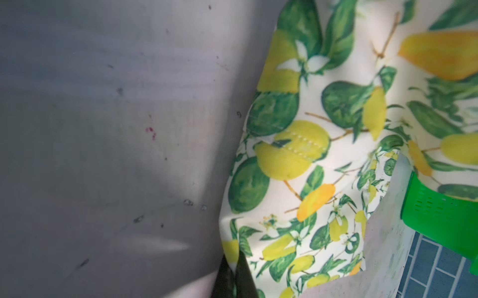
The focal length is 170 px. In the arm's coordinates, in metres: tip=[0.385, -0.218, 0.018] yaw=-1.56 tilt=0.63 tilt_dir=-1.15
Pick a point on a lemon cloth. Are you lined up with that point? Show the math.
Lemon cloth: pixel (367, 86)
Going straight down, the gripper lands at: (225, 248)
Gap right in the picture ≈ 0.039 m
Gap up in the picture ≈ 0.083 m
Picture right, in the arm's axes = (cos(yaw), sin(yaw)) = (cos(-1.56), sin(-1.56)) = (0.011, -1.000)
Picture up, in the arm's axes = (-sin(yaw), cos(yaw)) = (1.000, 0.011)
Move = gap right × picture right + gap up × picture up = 0.039 × (0.011, -1.000) + 0.083 × (1.000, 0.011) = (0.083, -0.038) m
Goal = tip + move = (0.385, -0.218) + (0.083, -0.038) = (0.468, -0.256) m
Distance to move = √(0.083² + (-0.038)²) = 0.091 m
Lined up (within 0.02 m)? 0.091 ≥ 0.02, so no
